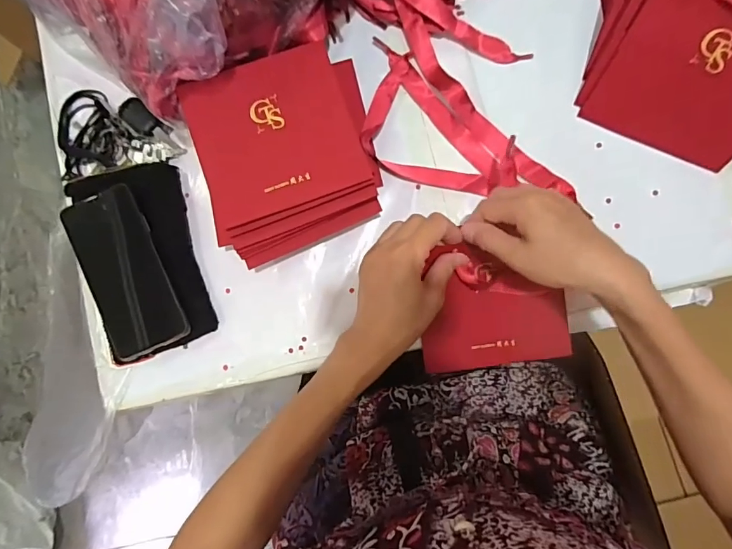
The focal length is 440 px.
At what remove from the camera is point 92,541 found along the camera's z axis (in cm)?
130.5

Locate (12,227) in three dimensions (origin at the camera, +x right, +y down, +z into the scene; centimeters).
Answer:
(-106.1, -14.2, 131.0)

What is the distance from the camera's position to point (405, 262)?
334mm

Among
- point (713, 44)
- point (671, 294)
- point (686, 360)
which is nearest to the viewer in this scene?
point (686, 360)

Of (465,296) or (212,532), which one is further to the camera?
(465,296)

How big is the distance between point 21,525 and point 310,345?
1.310m

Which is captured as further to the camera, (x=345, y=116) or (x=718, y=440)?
(x=345, y=116)

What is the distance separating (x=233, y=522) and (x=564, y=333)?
0.325 metres

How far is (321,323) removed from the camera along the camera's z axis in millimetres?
454

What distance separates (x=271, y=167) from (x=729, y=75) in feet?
1.318

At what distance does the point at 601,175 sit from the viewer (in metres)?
0.430

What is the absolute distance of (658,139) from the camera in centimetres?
41.7

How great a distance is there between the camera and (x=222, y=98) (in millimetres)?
391

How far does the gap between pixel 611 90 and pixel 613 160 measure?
6.4 cm

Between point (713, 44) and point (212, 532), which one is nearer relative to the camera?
point (212, 532)

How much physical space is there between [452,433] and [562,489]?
0.112 metres

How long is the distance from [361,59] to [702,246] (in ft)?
1.265

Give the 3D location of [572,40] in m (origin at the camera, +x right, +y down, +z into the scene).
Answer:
(0.207, -0.235, 0.437)

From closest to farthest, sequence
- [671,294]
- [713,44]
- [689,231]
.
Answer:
[713,44] → [689,231] → [671,294]

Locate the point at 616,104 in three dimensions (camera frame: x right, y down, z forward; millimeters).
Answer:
(238, -162, 414)

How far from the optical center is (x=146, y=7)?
34.4 centimetres

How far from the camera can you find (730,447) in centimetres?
30.3

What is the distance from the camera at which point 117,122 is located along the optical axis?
462 millimetres
